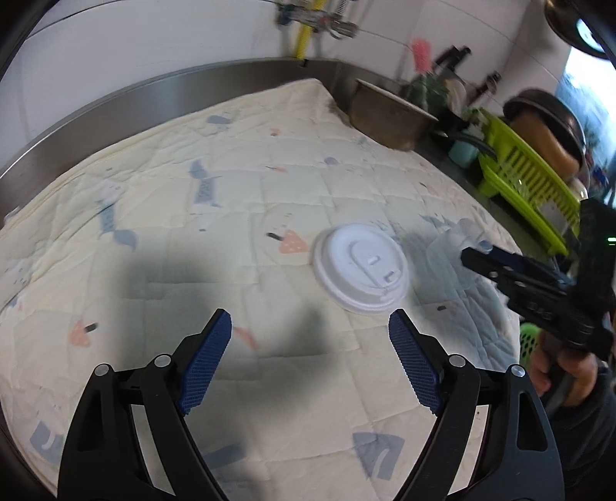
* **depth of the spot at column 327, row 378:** 148 mm
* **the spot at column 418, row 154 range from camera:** 440 mm
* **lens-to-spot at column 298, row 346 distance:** 159 mm
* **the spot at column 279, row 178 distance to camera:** 268 mm
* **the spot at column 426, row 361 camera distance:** 73 mm
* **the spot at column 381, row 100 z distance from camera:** 346 mm
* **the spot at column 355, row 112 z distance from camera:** 401 mm
